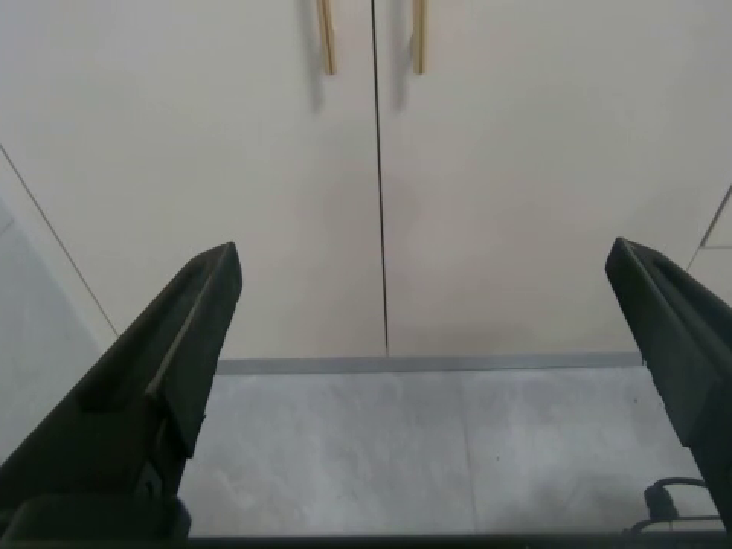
What is the true 3D distance from the double cabinet doors near column 378, row 168 to point column 571, row 237 in millimetres?
254
Give me the range from the camera to point column 324, row 485. [millimetres]
732
In this picture, how far from the camera is the double cabinet doors near column 378, row 168 in millimetres?
545
Depth of point column 461, row 136 from the viewer in millimetres?
512
Quick one: depth of point column 571, row 237 in millimetres?
600
From point column 436, row 208, how far is point column 461, row 136 in millimetres?
92
